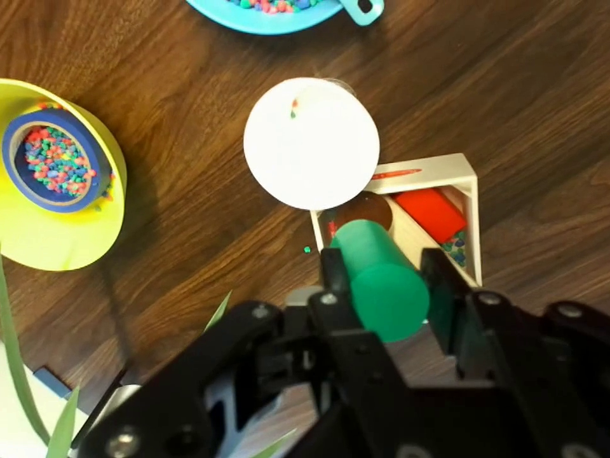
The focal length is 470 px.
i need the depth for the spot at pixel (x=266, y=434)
24.1 in

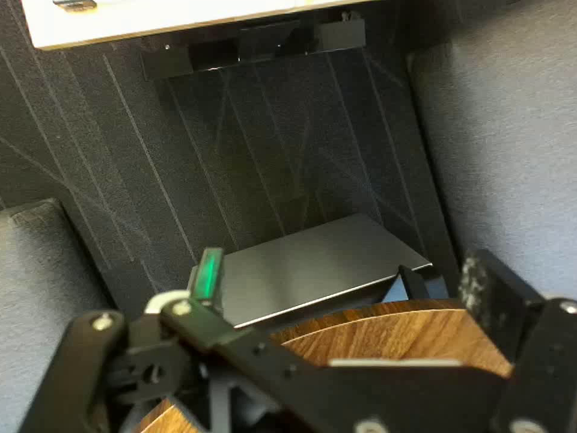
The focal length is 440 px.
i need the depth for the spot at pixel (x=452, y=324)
15.8 in

